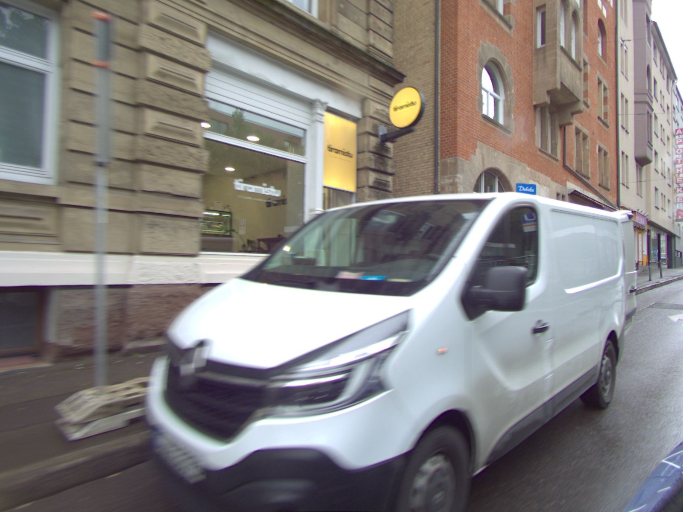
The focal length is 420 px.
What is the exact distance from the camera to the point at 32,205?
465cm

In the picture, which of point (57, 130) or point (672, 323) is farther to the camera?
point (672, 323)

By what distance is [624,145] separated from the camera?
25387mm

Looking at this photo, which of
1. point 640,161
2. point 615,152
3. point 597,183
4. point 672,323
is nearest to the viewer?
point 672,323

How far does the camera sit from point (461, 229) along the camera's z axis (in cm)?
239

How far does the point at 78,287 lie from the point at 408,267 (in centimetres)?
427

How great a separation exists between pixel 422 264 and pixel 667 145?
4343cm

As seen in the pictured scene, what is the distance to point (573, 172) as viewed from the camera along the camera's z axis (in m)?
18.4

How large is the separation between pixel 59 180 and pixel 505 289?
490cm

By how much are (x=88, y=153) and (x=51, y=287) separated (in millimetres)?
1565

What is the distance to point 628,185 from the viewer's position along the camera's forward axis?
26.1 meters

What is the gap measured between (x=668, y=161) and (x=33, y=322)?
145ft

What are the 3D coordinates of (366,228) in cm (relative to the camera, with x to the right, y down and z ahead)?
(25, -27, 422)

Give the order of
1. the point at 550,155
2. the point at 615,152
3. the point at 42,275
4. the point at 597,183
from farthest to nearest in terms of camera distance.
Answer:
the point at 615,152 → the point at 597,183 → the point at 550,155 → the point at 42,275

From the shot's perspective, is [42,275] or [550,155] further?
[550,155]

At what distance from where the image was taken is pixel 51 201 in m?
4.79

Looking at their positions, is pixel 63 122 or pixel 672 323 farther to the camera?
pixel 672 323

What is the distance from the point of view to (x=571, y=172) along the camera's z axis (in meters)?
18.3

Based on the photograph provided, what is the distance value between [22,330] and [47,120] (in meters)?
2.38

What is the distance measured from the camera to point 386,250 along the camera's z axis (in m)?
4.32

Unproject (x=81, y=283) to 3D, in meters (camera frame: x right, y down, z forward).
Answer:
(-3.03, 0.31, 4.90)

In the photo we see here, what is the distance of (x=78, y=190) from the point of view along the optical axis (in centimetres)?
490

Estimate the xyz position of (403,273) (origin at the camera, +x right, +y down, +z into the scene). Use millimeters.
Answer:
(345, 92, 2380)
